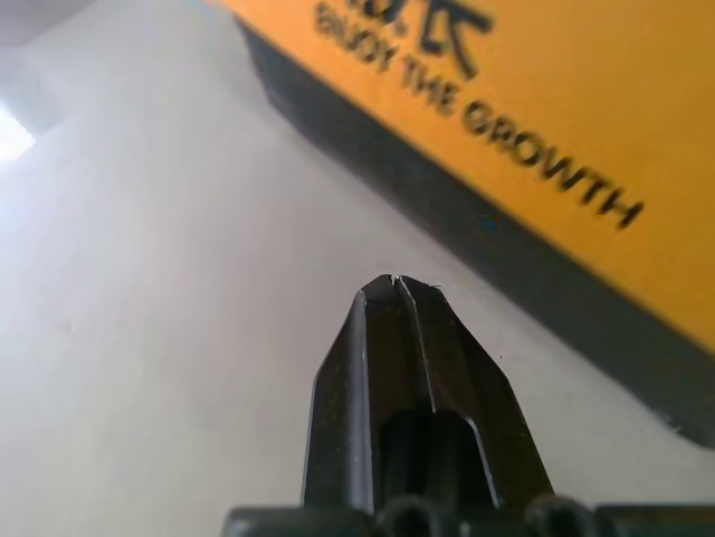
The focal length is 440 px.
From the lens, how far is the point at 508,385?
0.226 feet

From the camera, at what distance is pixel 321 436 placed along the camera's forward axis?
0.061 m

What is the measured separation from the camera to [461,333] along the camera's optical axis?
0.075m

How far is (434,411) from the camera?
0.202 ft

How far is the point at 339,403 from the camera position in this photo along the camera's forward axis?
0.064 metres

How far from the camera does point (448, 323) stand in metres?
0.076

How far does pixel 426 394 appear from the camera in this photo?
0.208ft

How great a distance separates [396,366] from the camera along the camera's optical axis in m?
0.067

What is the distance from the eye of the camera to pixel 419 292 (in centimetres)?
8.6

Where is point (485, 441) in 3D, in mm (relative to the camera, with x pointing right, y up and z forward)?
(17, -23, 59)
